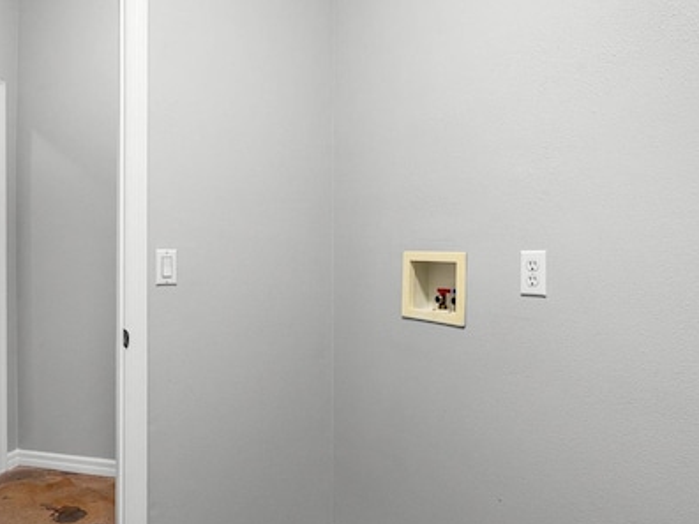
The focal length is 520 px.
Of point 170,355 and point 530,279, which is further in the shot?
point 170,355

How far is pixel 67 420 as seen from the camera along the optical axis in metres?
2.77

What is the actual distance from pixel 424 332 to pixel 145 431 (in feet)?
3.17

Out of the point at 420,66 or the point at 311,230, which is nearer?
the point at 420,66

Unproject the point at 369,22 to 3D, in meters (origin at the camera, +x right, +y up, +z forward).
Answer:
(0.06, 0.88, 1.91)

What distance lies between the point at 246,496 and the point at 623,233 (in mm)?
1511

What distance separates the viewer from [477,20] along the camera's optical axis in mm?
1544

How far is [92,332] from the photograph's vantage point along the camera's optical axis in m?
2.74

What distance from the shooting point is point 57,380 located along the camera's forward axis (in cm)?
278

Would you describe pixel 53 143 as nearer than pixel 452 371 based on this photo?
No

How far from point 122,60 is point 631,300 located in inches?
62.8

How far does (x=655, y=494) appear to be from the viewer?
3.92ft

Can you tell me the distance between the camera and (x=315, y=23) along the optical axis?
204 cm

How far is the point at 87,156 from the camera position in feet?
8.91

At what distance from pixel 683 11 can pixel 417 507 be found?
152 centimetres

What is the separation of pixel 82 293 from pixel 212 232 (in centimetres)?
142

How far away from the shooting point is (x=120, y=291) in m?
1.63

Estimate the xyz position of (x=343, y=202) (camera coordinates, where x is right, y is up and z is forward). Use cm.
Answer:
(-3, 24, 205)

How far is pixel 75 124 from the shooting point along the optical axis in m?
2.72

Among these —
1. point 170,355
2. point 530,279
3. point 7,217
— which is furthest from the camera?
point 7,217

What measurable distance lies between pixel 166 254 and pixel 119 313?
0.25 meters

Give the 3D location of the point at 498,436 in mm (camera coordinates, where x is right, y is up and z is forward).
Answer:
(407, -488, 1508)

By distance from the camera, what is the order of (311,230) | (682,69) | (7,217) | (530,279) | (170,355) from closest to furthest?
(682,69), (530,279), (170,355), (311,230), (7,217)
